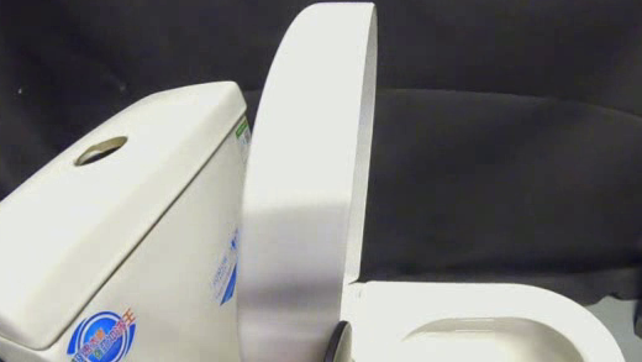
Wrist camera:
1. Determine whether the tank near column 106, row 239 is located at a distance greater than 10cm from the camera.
Yep
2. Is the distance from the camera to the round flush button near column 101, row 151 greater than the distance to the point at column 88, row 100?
Nope
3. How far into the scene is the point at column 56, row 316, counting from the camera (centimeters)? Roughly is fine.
17cm
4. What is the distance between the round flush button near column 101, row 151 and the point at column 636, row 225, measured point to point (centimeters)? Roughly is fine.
115cm
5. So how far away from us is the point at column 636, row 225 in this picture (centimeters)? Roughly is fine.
80cm
